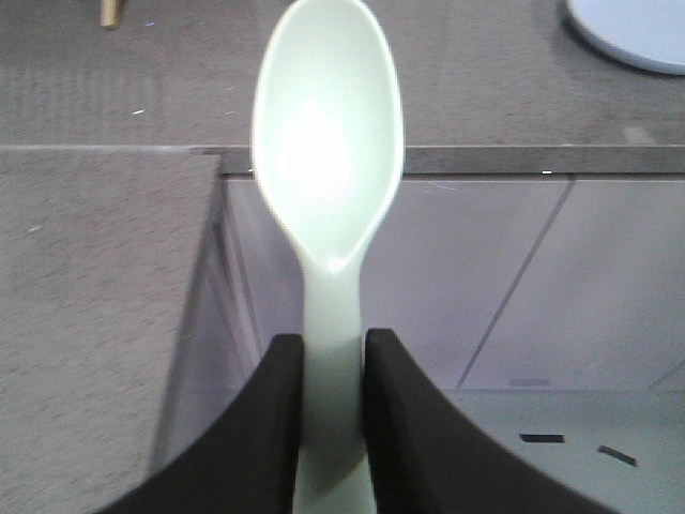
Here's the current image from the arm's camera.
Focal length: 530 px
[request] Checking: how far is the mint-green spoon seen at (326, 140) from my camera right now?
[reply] 15.4 centimeters.
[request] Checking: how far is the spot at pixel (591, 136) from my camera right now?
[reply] 55.4 centimeters.
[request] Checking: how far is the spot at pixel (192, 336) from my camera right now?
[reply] 44.5 centimeters.
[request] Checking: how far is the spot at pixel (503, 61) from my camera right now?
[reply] 62.8 centimeters.
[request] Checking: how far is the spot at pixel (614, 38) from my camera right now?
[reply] 63.7 centimeters.
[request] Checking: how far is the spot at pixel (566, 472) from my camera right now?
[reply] 109.5 centimeters.
